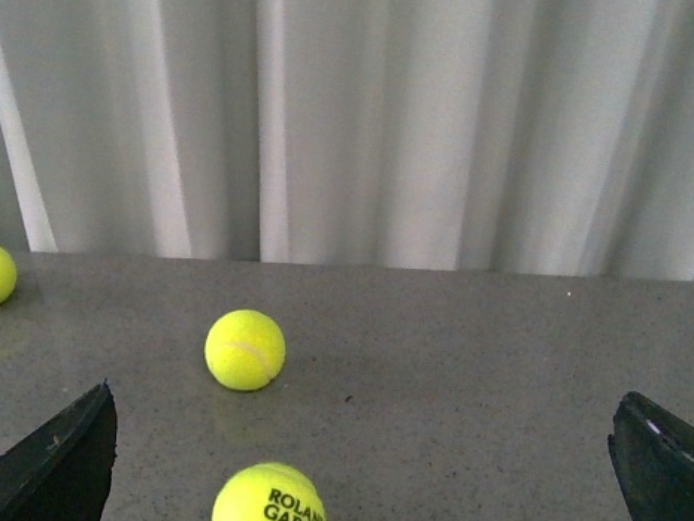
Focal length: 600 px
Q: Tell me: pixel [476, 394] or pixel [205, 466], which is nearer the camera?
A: Going with pixel [205, 466].
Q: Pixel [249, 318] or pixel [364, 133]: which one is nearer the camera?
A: That's pixel [249, 318].
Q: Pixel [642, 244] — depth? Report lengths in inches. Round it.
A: 29in, roughly.
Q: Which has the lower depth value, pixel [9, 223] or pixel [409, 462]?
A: Going with pixel [409, 462].
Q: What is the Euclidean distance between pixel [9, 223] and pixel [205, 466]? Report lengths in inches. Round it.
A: 18in
